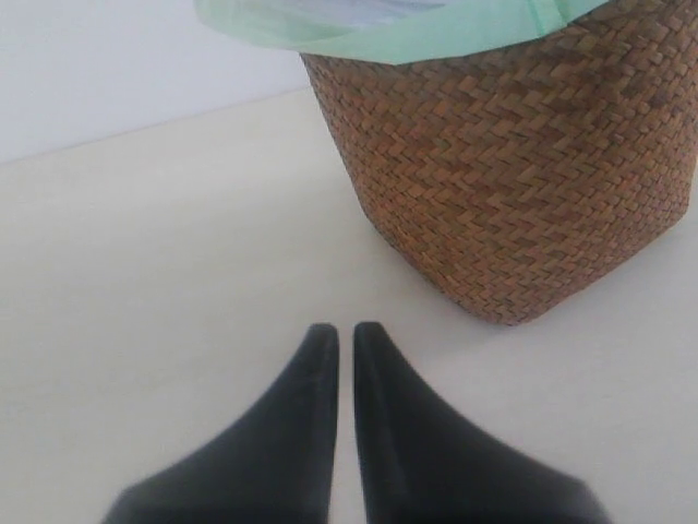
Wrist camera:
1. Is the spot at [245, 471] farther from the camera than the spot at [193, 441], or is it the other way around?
My answer is the spot at [193, 441].
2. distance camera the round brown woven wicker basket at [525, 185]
Its depth is about 25 cm.
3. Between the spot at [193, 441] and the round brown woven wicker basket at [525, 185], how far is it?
Around 23 cm, point to point.
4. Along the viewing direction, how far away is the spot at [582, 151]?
It's about 24 cm away.
